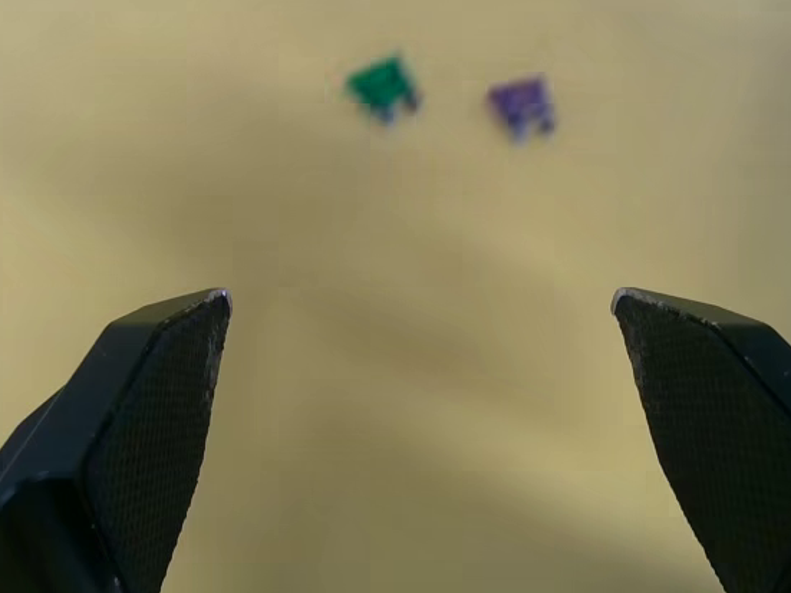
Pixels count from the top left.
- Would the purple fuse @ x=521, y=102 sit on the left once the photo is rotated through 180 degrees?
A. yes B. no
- A. yes
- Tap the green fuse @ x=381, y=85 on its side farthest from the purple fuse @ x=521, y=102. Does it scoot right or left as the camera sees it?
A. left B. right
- B. right
